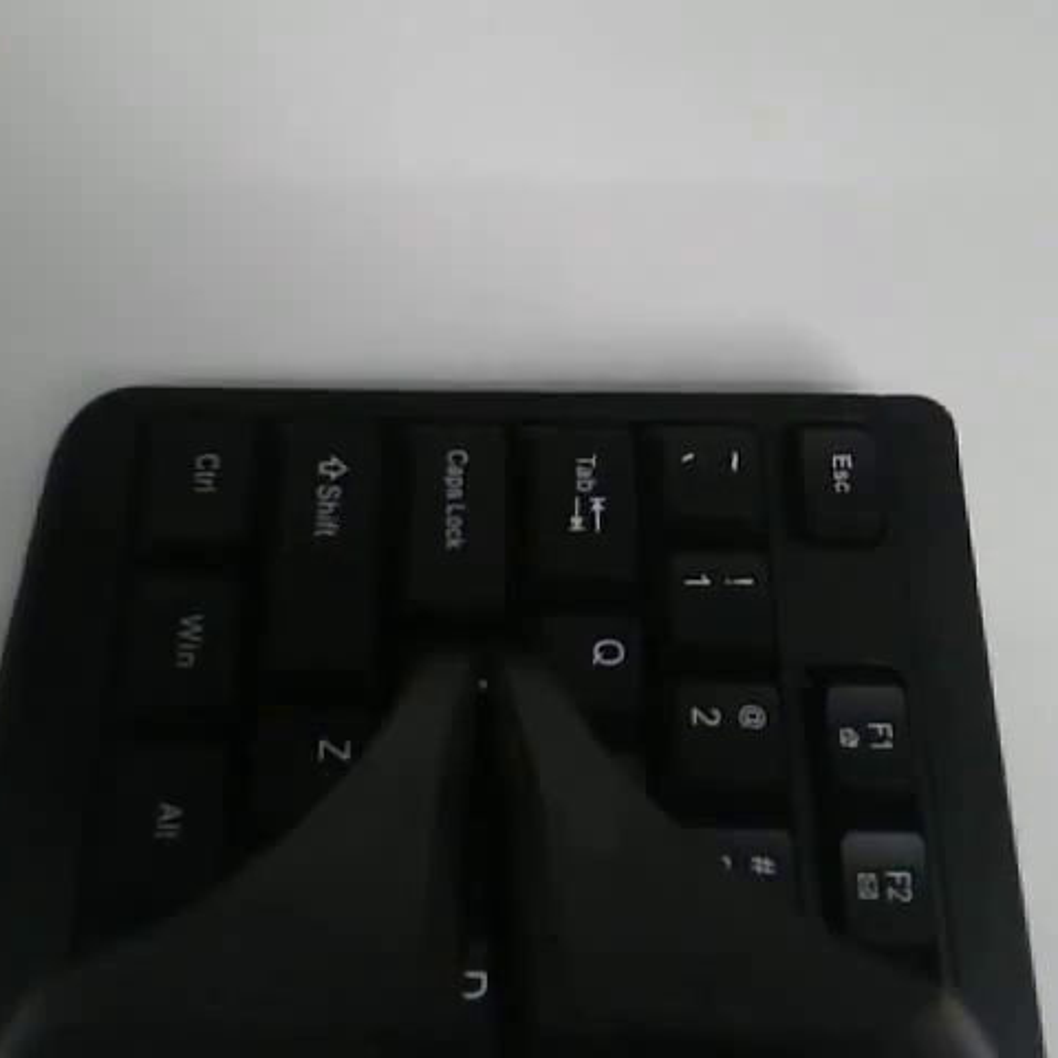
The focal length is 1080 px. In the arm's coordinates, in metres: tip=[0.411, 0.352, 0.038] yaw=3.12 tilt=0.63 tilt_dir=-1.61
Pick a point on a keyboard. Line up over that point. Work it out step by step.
Keyboard: at (737, 571)
Where the gripper would land: (468, 788)
Offset right in the picture ≈ 0.037 m
Offset up in the picture ≈ 0.031 m
Picture right, in the arm's axes = (cos(yaw), sin(yaw)) = (cos(3.12), sin(3.12)) = (-1.000, 0.022)
Picture up, in the arm's axes = (-sin(yaw), cos(yaw)) = (-0.022, -1.000)
Move = offset right × picture right + offset up × picture up = 0.037 × (-1.000, 0.022) + 0.031 × (-0.022, -1.000) = (-0.038, -0.030) m
Target = tip + move = (0.411, 0.352) + (-0.038, -0.030) = (0.373, 0.322) m
Distance to move = √((-0.038)² + (-0.030)²) = 0.048 m
Lined up before the move (within 0.02 m)? 0.048 ≥ 0.02, so no
